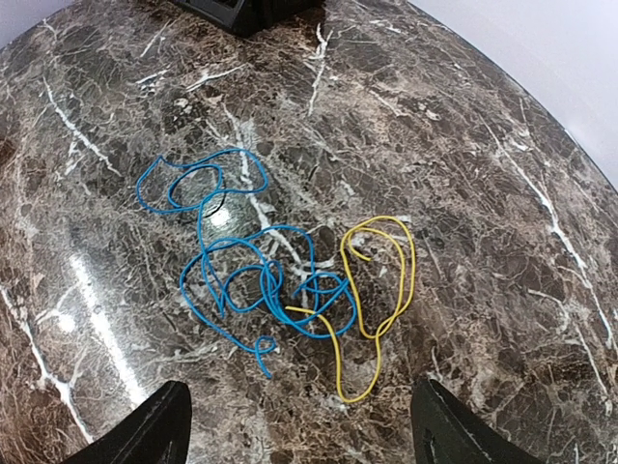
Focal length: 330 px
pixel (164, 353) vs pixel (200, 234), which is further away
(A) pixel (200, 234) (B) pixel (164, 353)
(A)
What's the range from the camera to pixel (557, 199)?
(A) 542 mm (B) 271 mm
(B)
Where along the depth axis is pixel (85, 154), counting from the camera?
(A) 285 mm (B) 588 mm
(A)
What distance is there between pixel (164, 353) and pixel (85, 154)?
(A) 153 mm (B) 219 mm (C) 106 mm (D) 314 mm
(B)
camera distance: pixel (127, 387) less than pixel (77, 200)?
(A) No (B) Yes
(B)
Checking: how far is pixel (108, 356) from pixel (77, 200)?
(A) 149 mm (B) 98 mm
(A)
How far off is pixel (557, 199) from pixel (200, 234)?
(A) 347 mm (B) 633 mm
(A)
